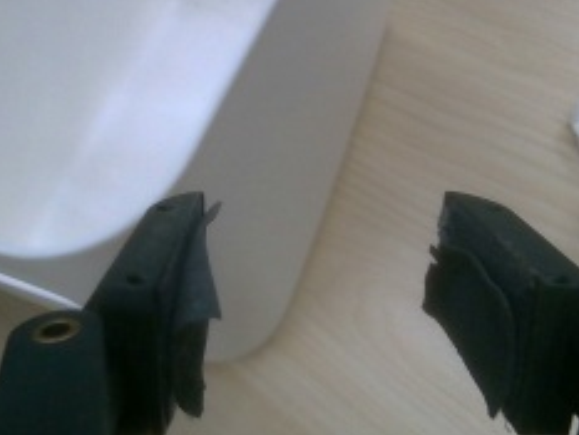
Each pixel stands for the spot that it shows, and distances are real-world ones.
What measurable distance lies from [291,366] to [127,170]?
151 mm

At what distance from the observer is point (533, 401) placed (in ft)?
0.250

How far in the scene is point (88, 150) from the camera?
325 mm

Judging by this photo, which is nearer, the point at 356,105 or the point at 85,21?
the point at 356,105

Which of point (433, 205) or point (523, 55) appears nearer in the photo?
point (433, 205)

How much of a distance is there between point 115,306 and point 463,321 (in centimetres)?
5.7

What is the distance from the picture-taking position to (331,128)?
25.5 centimetres

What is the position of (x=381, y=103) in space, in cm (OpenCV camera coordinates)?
(5.2, -6.5, 30.7)

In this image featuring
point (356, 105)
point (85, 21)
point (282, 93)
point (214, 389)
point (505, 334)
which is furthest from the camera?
point (85, 21)

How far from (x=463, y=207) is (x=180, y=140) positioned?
247 mm

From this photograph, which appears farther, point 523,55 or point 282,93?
point 523,55

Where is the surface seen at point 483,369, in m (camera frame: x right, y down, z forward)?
(0.030, 0.024, 0.086)

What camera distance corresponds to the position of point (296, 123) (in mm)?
215

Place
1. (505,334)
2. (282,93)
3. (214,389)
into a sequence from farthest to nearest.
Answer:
(214,389) > (282,93) > (505,334)

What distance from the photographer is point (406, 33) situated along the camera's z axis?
0.328m

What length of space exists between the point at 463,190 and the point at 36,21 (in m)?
0.246

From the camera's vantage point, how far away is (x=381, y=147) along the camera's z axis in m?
0.294

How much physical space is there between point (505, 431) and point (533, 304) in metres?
0.175

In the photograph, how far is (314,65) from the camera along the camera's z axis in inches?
8.54

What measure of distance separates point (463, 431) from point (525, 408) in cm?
16.4

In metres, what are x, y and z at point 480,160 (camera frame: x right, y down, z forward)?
(0.098, -0.030, 0.279)

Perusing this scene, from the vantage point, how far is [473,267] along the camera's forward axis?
8.8 cm

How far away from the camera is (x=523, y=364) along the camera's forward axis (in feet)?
0.247
